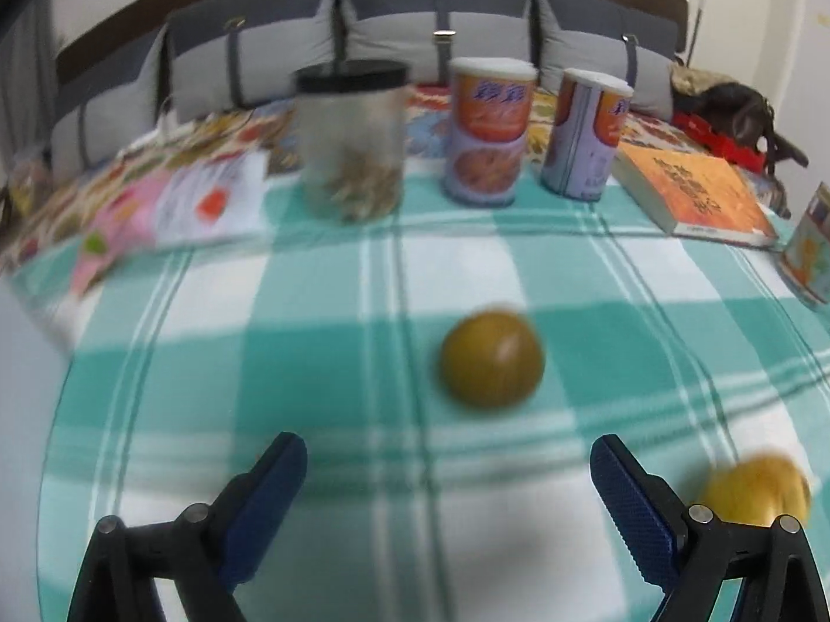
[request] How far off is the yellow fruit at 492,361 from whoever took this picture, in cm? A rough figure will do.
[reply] The estimated depth of the yellow fruit at 492,361 from the camera is 15 centimetres.
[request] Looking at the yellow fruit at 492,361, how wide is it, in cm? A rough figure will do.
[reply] From the image, the width of the yellow fruit at 492,361 is estimated at 4 centimetres.
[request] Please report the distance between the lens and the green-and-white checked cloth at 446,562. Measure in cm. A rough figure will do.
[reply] The green-and-white checked cloth at 446,562 appears at a camera distance of 13 centimetres.
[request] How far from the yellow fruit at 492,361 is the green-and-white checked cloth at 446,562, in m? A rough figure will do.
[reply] As the crow flies, the green-and-white checked cloth at 446,562 to the yellow fruit at 492,361 is 0.09 metres.
